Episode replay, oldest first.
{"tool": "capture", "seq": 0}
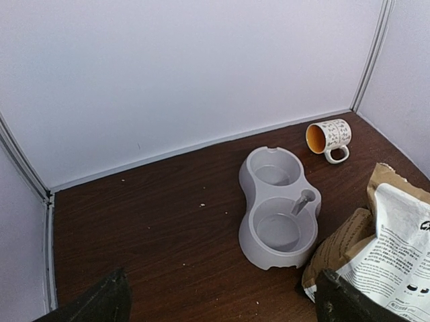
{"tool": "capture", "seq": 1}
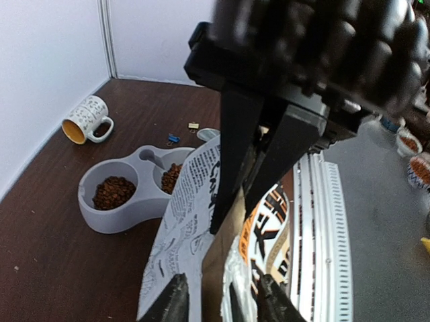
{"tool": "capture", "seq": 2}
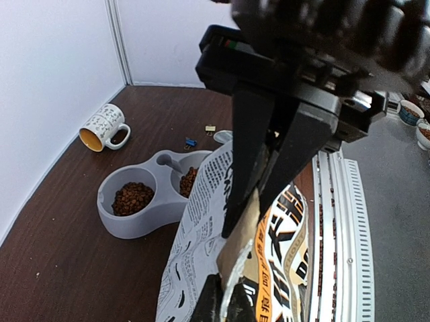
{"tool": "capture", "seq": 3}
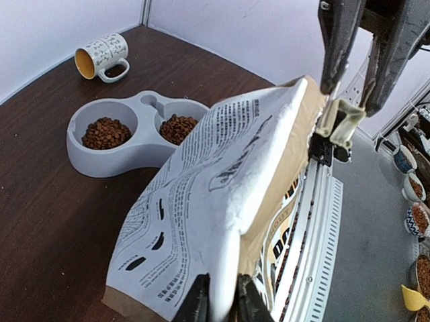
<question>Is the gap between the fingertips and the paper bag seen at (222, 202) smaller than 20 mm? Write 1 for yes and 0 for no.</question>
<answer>0</answer>
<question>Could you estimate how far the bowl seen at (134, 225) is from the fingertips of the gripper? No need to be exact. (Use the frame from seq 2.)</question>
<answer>That's about 331 mm.</answer>
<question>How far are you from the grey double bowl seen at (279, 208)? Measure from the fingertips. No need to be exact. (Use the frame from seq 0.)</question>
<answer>Around 380 mm to the grey double bowl seen at (279, 208).</answer>
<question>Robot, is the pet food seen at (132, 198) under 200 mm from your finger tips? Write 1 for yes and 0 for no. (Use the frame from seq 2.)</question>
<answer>0</answer>
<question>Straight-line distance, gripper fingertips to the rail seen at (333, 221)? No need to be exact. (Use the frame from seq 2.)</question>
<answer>The fingertips are 405 mm from the rail seen at (333, 221).</answer>
